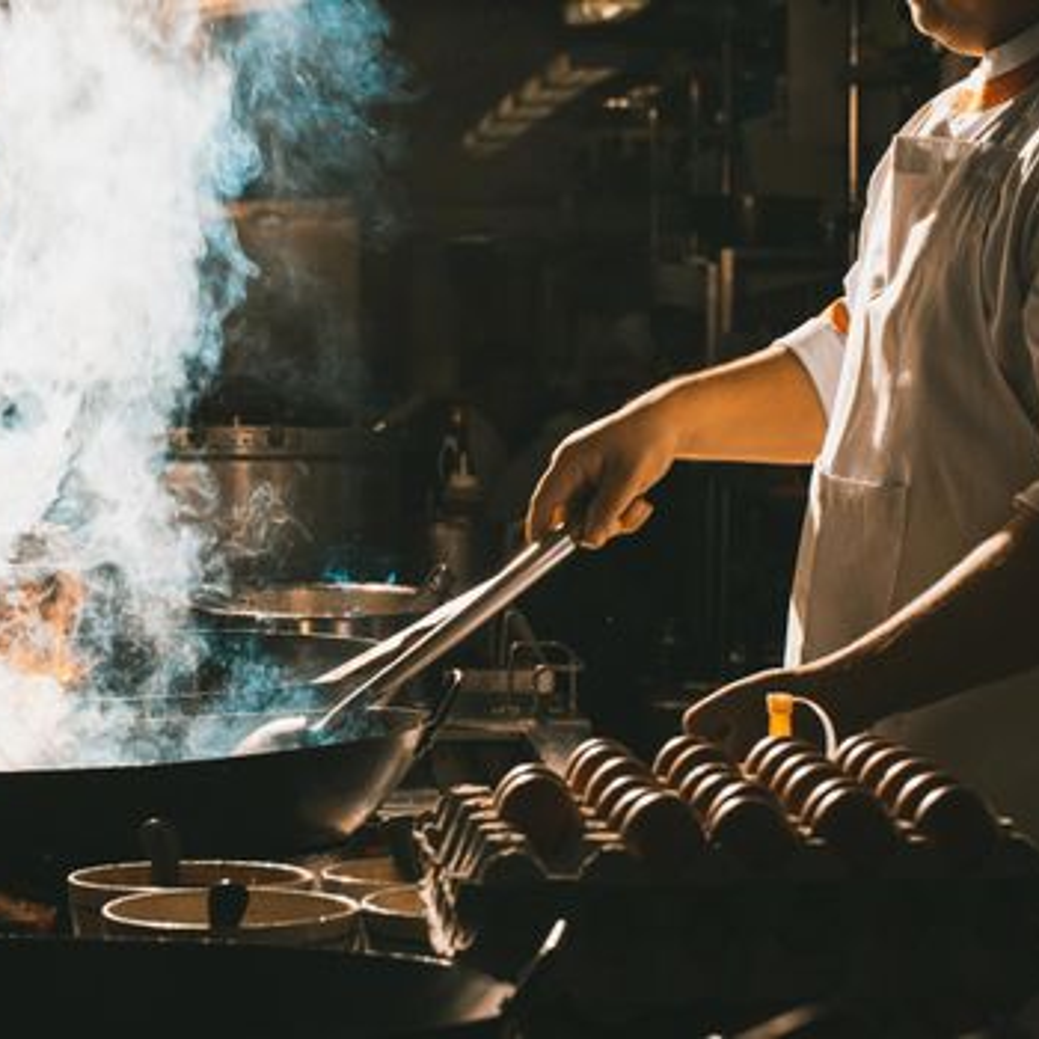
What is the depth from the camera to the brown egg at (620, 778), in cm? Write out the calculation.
Edge pixels: (582, 794), (644, 768)
True span across the line of sight ~ 4.9 cm
Span in pixels = sqrt((644 - 582)**2 + (794 - 768)**2) = 67 px
Focal length ~ 2140 px
Distance from the camera = focal length * true span / span in pixels = 2140 * 4.9 / 67 = 156.5 cm
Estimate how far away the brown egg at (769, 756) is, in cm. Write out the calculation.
Edge pixels: (785, 737), (751, 775)
True span across the line of sight ~ 3.9 cm
Span in pixels = sqrt((785 - 751)**2 + (775 - 737)**2) = 51 px
Distance from the camera = focal length * true span / span in pixels = 2140 * 3.9 / 51 = 163.6 cm
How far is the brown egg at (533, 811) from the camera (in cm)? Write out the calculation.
Edge pixels: (505, 773), (579, 844)
True span across the line of sight ~ 7.0 cm
Span in pixels = sqrt((579 - 505)**2 + (844 - 773)**2) = 103 px
Distance from the camera = focal length * true span / span in pixels = 2140 * 7.0 / 103 = 145.4 cm
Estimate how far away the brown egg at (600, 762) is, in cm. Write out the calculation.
Edge pixels: (568, 785), (619, 743)
True span across the line of sight ~ 5.0 cm
Span in pixels = sqrt((619 - 568)**2 + (785 - 743)**2) = 66 px
Distance from the camera = focal length * true span / span in pixels = 2140 * 5.0 / 66 = 162.1 cm
